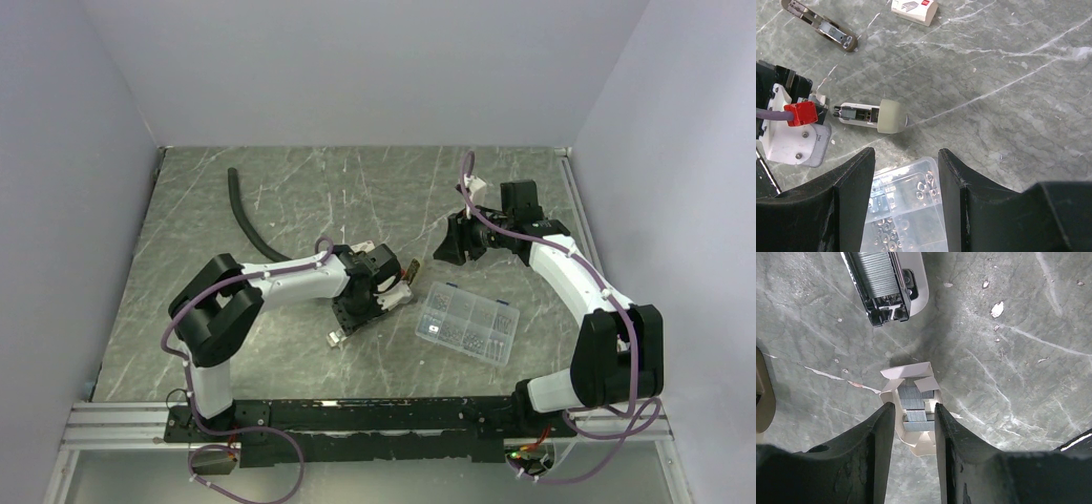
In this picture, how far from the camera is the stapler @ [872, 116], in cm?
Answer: approx. 28.6cm
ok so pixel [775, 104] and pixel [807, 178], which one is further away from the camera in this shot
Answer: pixel [807, 178]
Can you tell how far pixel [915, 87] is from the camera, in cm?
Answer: approx. 29.9cm
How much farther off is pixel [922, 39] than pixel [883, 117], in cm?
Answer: approx. 11.5cm
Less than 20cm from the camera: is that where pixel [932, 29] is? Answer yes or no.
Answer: no
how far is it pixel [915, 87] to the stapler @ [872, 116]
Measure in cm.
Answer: approx. 6.8cm
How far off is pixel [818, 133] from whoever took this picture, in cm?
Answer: approx. 20.0cm
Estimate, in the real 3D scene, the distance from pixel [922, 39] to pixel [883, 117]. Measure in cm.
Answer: approx. 16.1cm
